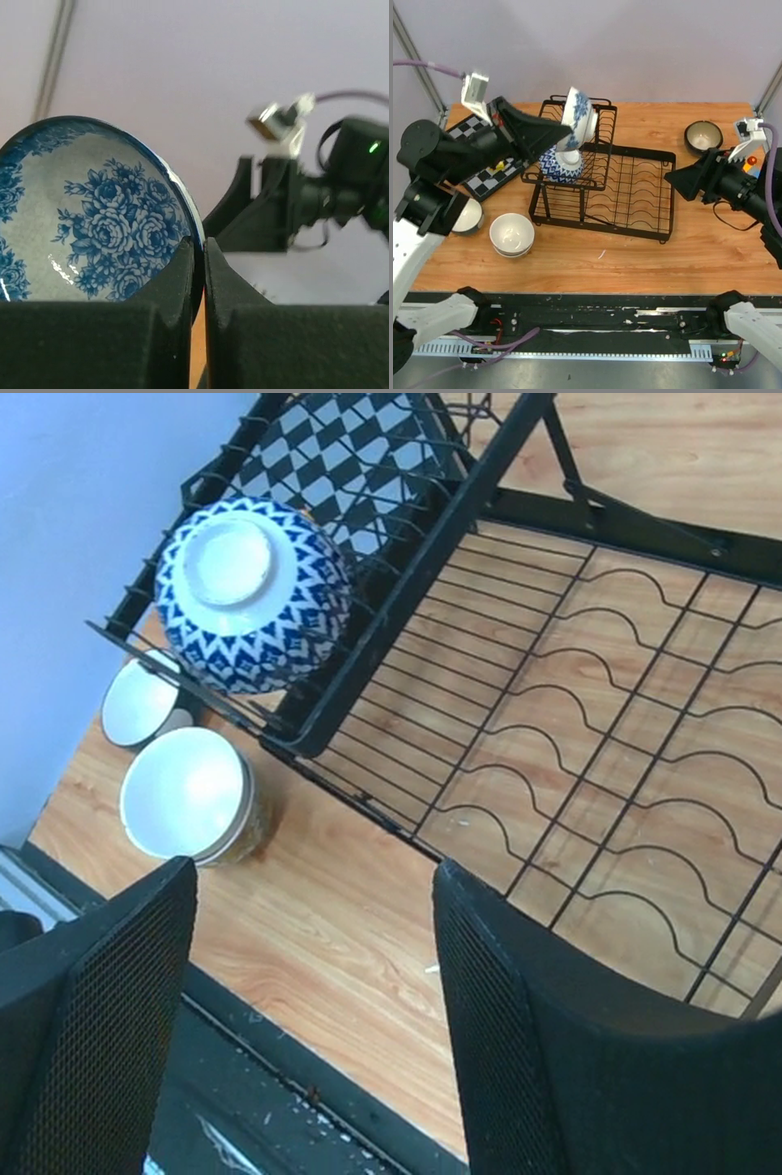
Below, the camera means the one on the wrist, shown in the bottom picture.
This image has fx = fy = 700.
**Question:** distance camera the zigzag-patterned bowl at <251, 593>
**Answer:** 14.0in

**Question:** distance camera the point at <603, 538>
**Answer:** 21.5in

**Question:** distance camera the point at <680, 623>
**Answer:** 20.8in

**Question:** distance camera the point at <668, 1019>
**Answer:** 2.7in

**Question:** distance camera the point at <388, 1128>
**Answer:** 19.6in

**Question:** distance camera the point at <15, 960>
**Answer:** 3.4in

